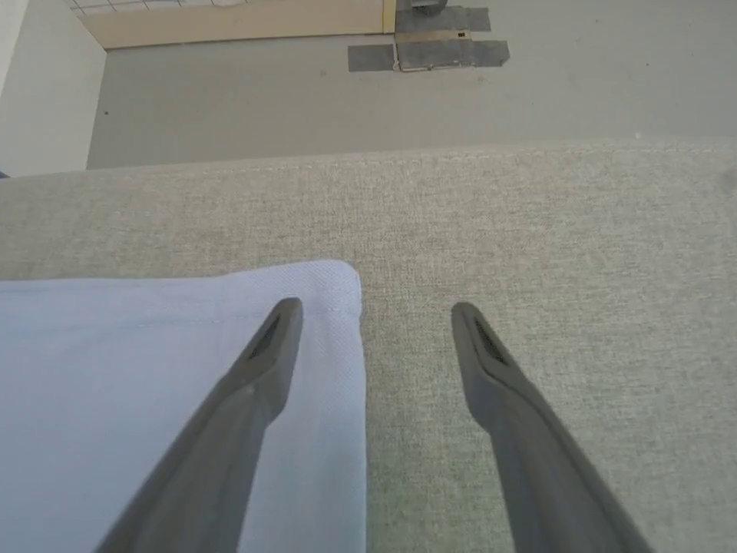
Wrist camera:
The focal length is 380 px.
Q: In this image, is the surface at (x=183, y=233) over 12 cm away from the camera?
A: Yes
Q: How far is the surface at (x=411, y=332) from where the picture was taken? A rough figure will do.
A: Roughly 15 cm
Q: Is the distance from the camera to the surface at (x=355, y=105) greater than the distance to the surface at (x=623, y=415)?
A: Yes
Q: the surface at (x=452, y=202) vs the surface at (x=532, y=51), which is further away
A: The surface at (x=532, y=51)
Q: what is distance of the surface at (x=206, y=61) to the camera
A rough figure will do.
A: Roughly 62 cm
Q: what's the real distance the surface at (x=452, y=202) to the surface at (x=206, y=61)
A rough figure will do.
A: Roughly 64 cm
